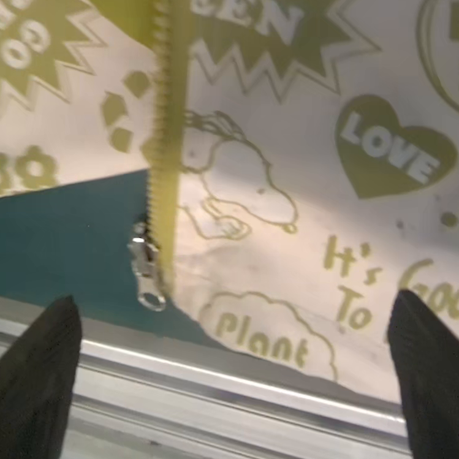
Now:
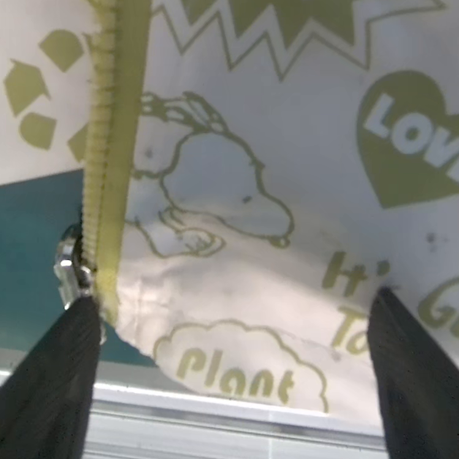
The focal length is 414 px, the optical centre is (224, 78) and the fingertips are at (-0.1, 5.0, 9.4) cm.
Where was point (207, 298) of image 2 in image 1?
[238, 272]
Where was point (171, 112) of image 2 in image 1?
[206, 125]
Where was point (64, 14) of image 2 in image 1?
[138, 60]
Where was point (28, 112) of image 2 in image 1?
[115, 127]
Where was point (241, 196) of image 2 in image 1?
[257, 188]
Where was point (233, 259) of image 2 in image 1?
[256, 242]
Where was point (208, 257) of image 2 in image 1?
[239, 240]
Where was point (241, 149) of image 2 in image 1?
[255, 152]
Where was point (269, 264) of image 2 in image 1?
[283, 247]
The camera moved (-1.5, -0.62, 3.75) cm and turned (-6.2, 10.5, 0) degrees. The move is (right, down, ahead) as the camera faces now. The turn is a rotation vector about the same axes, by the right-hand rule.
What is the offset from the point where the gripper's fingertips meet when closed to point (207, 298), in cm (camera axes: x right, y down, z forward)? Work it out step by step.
Match in image 1: (238, 272)
Lens distortion: small
Without the rotation = (238, 272) rotated by (6.2, -10.5, 0) degrees = (163, 221)
Disparity in y = 221 − 298 = -77 px
Pixels from centre = 221 − 78 = 143 px
Depth = (focal length × move down − pixels from centre × move ahead) / disparity = (414 × (-0.62) − 143 × 3.75) / (-77) = (-256.68 − 536.25) / (-77) = -792.93 / (-77) = 10.3 cm
Right of the camera ≈ -0.4 cm
Down from the camera ≈ 5.1 cm
Offset = (right, down, depth) − fingertips = (-0.4, 5.1, 10.3) − (-0.1, 5.0, 9.4) = (-0.3, 0.1, 0.9) cm
Would closing now pinch that exact spot? maybe
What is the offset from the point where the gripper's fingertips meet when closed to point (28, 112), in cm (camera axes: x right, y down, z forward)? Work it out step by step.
Match in image 1: (115, 127)
Lens distortion: small, but non-square pixels can throw off triangulation
Estimated depth ≈ 9.3 cm
Right of the camera = (x − centre x) × depth / focal length = (28 − 224) × 9.3 / 414 = -4.4 cm
Down from the camera = (y − centre y) × depth / focal length = (112 − 78) × 9.3 / 414 = 0.8 cm
Offset = (right, down, depth) − fingertips = (-4.4, 0.8, 9.3) − (-0.1, 5.0, 9.4) = (-4.3, -4.2, -0.1) cm
Would closing now pinch that exact spot? no
